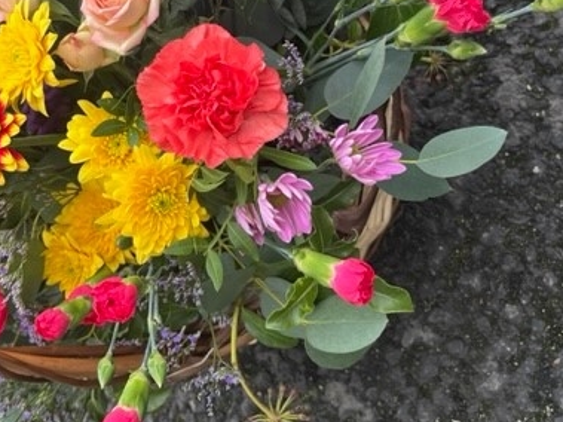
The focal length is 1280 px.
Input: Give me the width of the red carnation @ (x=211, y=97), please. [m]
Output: 0.073 m
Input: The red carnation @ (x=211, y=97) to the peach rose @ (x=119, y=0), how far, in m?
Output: 0.067 m
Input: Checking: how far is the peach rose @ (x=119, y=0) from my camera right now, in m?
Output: 0.620 m
